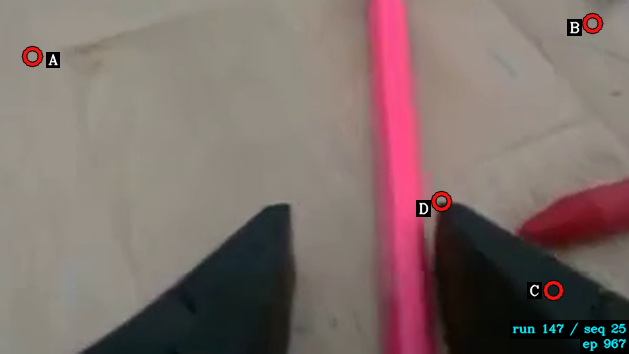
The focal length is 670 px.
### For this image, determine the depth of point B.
11.1 cm

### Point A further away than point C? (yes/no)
yes

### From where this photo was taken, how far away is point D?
9.0 cm

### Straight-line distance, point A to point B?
8.9 cm

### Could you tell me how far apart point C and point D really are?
2.6 cm

